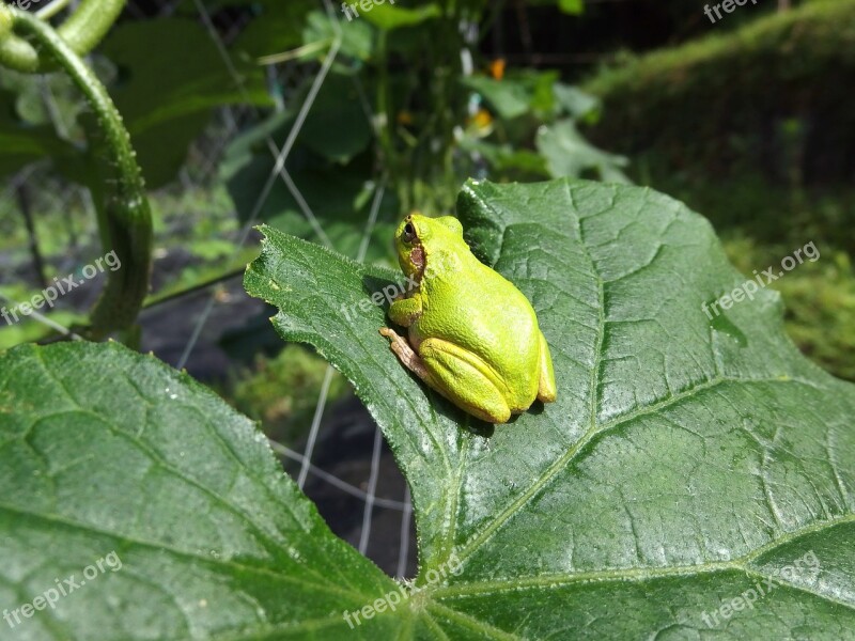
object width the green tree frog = 19 mm.
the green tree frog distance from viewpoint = 140 mm.
